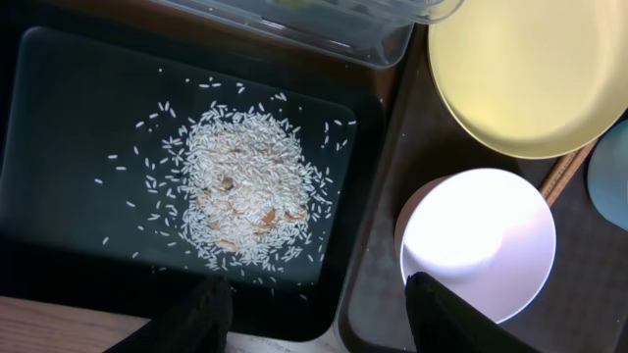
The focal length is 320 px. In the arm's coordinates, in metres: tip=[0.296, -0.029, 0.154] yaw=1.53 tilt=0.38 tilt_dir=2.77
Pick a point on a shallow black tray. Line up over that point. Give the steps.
Shallow black tray: pixel (55, 273)
Where the gripper would land: (289, 200)
Offset right in the image: about -0.176 m
Offset up in the image: about -0.054 m
Image right, in the arm's axes = (cos(yaw), sin(yaw)) = (cos(1.53), sin(1.53)) = (0.041, 0.999)
Image up, in the arm's axes = (-sin(yaw), cos(yaw)) = (-0.999, 0.041)
Move = offset right * image right + offset up * image up = -0.176 * (0.041, 0.999) + (-0.054) * (-0.999, 0.041) = (0.047, -0.178) m
Target = tip + move = (0.296, -0.029) + (0.047, -0.178) = (0.343, -0.207) m
Distance to move = sqrt(0.047^2 + (-0.178)^2) = 0.184 m
Lined up already (within 0.02 m)? 0.184 >= 0.02, so no
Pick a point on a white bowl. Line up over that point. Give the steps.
White bowl: pixel (476, 230)
Where the gripper would land: (289, 200)
Offset right in the image: about 0.160 m
Offset up in the image: about -0.028 m
Image right, in the arm's axes = (cos(yaw), sin(yaw)) = (cos(1.53), sin(1.53)) = (0.041, 0.999)
Image up, in the arm's axes = (-sin(yaw), cos(yaw)) = (-0.999, 0.041)
Move = offset right * image right + offset up * image up = 0.160 * (0.041, 0.999) + (-0.028) * (-0.999, 0.041) = (0.035, 0.159) m
Target = tip + move = (0.296, -0.029) + (0.035, 0.159) = (0.331, 0.130) m
Distance to move = sqrt(0.035^2 + 0.159^2) = 0.163 m
Lined up already (within 0.02 m)? 0.163 >= 0.02, so no
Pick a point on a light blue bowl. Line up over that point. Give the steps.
Light blue bowl: pixel (606, 177)
Where the gripper would land: (289, 200)
Offset right in the image: about 0.271 m
Offset up in the image: about 0.018 m
Image right, in the arm's axes = (cos(yaw), sin(yaw)) = (cos(1.53), sin(1.53)) = (0.041, 0.999)
Image up, in the arm's axes = (-sin(yaw), cos(yaw)) = (-0.999, 0.041)
Move = offset right * image right + offset up * image up = 0.271 * (0.041, 0.999) + 0.018 * (-0.999, 0.041) = (-0.007, 0.271) m
Target = tip + move = (0.296, -0.029) + (-0.007, 0.271) = (0.289, 0.242) m
Distance to move = sqrt((-0.007)^2 + 0.271^2) = 0.271 m
Lined up already (within 0.02 m)? 0.271 >= 0.02, so no
